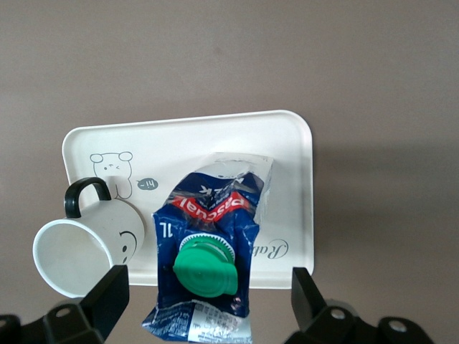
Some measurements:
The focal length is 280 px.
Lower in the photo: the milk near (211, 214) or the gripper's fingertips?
the gripper's fingertips
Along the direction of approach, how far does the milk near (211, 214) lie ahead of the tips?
6 millimeters
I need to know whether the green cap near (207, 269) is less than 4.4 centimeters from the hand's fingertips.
yes
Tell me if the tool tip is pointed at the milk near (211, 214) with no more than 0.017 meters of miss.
no
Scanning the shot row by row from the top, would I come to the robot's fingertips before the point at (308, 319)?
yes
